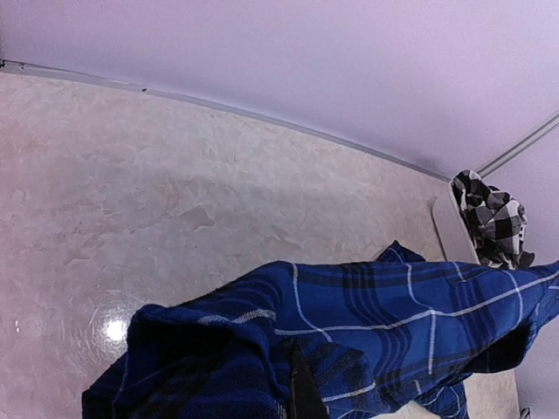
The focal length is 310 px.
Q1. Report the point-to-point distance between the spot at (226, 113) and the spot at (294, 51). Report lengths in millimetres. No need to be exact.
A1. approx. 143 millimeters

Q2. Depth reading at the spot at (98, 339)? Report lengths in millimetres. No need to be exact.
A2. approx. 236 millimeters

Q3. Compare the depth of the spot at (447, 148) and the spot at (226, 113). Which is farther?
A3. the spot at (447, 148)

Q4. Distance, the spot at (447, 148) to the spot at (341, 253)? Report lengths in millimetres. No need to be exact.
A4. approx. 469 millimeters

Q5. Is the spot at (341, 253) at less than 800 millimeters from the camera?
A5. yes

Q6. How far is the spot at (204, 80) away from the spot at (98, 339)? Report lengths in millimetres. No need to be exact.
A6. approx. 386 millimeters

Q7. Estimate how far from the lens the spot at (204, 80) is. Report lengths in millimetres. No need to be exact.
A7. approx. 443 millimeters

